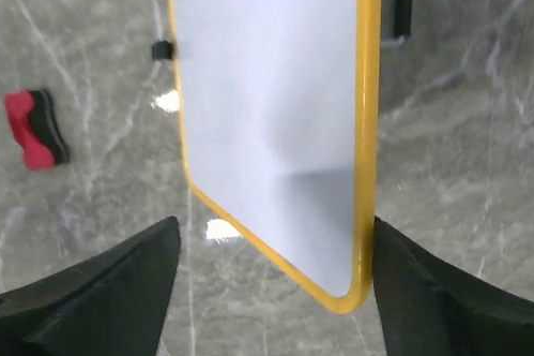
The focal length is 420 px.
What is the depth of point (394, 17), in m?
0.265
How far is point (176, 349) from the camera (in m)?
0.421
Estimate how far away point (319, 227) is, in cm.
17.0
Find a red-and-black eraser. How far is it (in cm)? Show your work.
Location: (33, 122)
Edges: (23, 90), (49, 167)
Size in pixels = √((49 - 23)² + (167 - 90)²) = 81 px
Physical size ≈ 7.0 cm
Depth = focal length · physical size / size in pixels = 420 · 7.0 / 81 = 36.3 cm
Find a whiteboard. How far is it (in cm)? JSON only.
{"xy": [275, 2], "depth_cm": 17.1}
